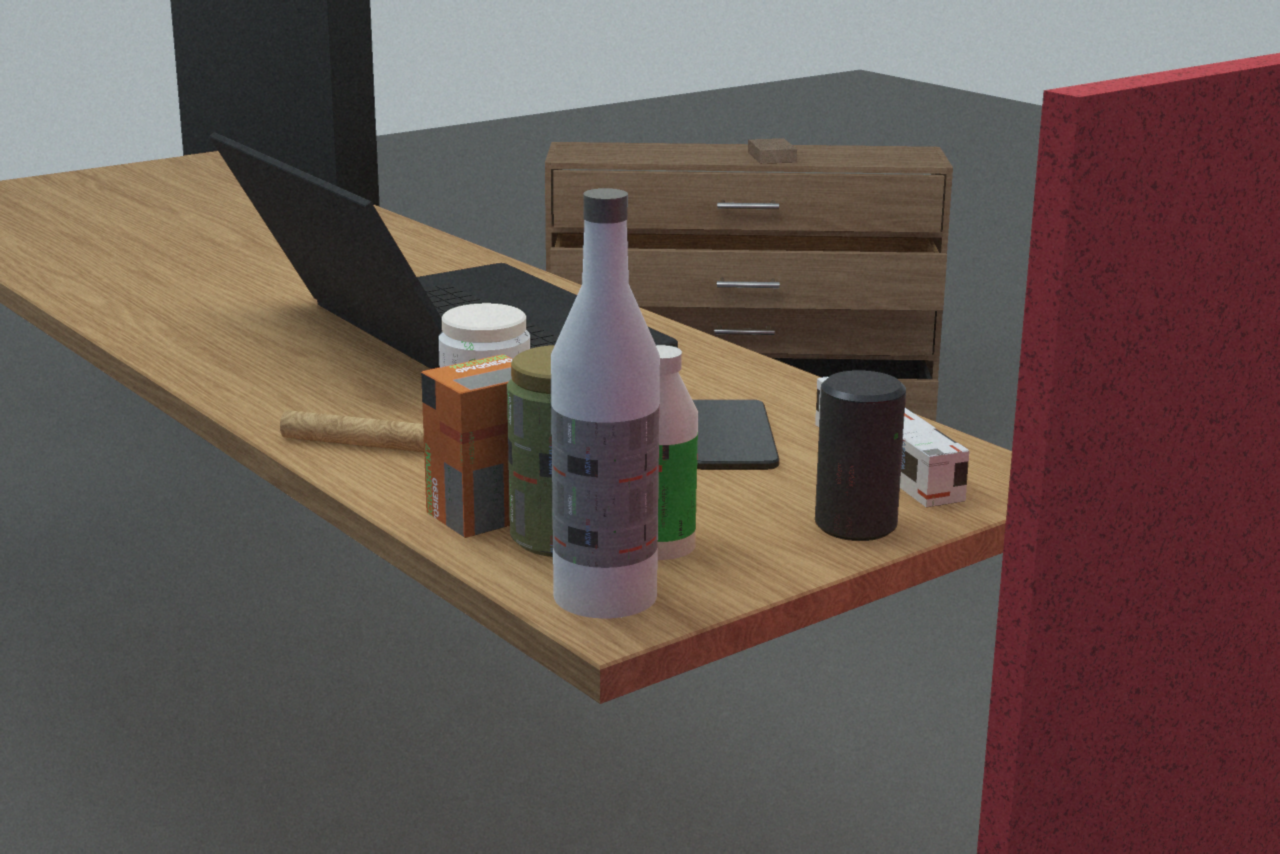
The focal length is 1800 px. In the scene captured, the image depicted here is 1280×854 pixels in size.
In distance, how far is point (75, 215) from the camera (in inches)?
92.88

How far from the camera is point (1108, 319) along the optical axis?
848 millimetres

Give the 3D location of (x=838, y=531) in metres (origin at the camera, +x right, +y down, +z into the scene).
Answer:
(0.156, 0.082, 1.414)

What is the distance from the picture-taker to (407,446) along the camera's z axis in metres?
1.57

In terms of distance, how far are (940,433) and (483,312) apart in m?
0.44

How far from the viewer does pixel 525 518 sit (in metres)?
1.38

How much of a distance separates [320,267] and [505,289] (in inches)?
9.08

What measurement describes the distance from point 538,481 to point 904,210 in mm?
2004

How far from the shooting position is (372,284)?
175.5 centimetres

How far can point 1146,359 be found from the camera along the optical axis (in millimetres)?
876

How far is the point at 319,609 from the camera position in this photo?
2.89 meters

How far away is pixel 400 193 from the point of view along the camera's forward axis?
553.9 centimetres

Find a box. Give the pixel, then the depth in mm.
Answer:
(467, 444), 1389 mm

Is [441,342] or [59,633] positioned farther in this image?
[59,633]

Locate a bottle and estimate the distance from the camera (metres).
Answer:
(605,431), 1.237 metres

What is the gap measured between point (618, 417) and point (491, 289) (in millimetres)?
808

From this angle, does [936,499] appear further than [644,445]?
Yes

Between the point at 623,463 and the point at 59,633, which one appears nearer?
the point at 623,463

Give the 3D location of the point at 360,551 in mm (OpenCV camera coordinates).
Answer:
(-481, 214, 3098)
